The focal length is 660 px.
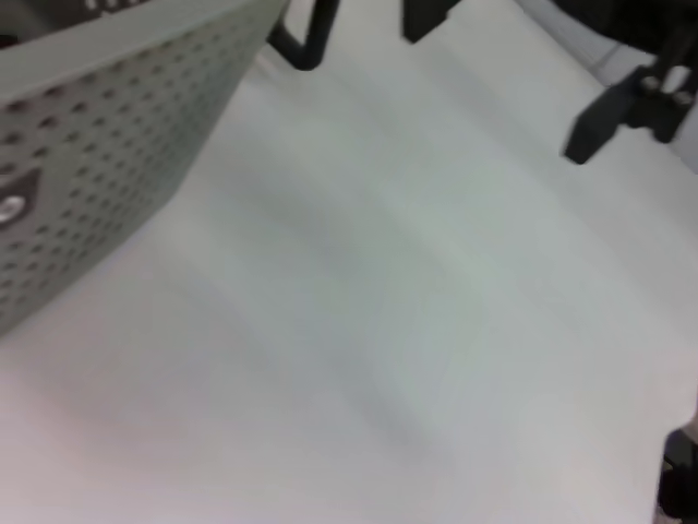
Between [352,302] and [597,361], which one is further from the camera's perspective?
[597,361]

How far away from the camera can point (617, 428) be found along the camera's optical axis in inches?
16.67

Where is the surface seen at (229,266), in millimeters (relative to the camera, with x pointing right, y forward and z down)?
(-56, 329, 0)

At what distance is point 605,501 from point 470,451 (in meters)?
0.097

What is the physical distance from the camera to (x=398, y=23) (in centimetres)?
56.9

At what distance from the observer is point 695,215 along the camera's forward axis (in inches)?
26.93

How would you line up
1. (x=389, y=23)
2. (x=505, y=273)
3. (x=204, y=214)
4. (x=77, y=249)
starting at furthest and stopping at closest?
(x=389, y=23), (x=505, y=273), (x=204, y=214), (x=77, y=249)

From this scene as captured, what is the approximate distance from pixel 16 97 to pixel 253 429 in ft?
0.634

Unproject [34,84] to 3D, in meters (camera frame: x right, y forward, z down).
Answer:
(-0.058, 0.126, -0.034)

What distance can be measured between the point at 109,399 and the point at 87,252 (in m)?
0.058

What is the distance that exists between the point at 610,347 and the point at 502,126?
0.683 feet

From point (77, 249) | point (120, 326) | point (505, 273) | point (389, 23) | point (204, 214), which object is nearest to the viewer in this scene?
point (77, 249)

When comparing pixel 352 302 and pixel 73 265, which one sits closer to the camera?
pixel 73 265

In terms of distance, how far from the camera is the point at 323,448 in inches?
11.83

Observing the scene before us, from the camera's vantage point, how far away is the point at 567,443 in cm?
39.0

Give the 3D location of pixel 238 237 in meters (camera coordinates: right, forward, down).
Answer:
(-0.054, 0.343, -0.015)

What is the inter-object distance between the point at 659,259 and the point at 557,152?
0.128 metres

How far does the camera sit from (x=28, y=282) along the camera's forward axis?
0.224 metres

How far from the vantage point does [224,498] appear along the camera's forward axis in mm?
264

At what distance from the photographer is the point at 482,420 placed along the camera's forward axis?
36.4 centimetres

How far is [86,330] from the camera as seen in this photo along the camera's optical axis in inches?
10.71

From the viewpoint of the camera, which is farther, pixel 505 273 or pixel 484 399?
pixel 505 273

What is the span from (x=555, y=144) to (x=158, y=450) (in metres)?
0.467
